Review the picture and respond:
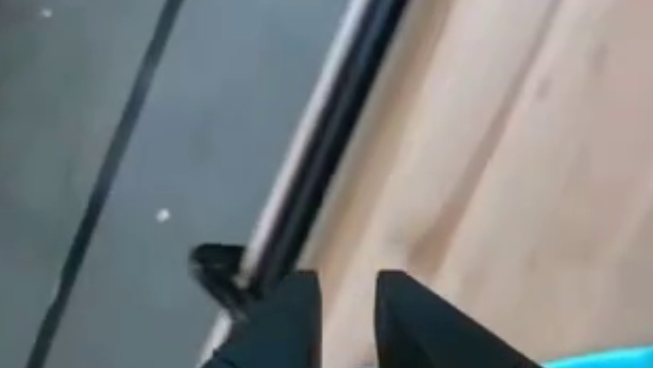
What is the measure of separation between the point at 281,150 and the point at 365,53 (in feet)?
3.807

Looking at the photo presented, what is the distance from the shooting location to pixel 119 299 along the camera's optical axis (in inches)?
73.70

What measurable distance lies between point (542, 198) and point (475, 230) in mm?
42

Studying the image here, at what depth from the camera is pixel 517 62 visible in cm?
40.1

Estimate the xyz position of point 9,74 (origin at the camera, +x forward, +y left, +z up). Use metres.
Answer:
(2.392, 1.141, 0.394)

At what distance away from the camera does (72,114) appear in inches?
83.85

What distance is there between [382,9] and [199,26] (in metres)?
1.479

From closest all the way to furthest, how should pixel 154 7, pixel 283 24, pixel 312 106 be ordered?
1. pixel 312 106
2. pixel 283 24
3. pixel 154 7

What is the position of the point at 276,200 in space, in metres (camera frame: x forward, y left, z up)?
(0.476, 0.035, -0.012)

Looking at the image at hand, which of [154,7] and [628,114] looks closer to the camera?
[628,114]

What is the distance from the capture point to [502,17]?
1.346ft

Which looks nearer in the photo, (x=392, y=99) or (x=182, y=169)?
(x=392, y=99)

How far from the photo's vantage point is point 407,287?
0.100m

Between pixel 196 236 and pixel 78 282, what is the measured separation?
503mm

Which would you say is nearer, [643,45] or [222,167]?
[643,45]

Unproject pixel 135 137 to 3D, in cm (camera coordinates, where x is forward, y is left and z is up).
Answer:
(192.8, 54.7, 13.2)

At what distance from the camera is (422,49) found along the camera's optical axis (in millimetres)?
438

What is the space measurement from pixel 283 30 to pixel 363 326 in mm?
1313

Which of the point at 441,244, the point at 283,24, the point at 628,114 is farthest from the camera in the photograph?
the point at 283,24

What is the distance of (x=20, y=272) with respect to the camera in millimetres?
2168

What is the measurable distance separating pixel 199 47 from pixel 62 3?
0.738 metres

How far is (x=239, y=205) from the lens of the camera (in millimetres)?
1660

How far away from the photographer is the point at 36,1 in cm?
236.0
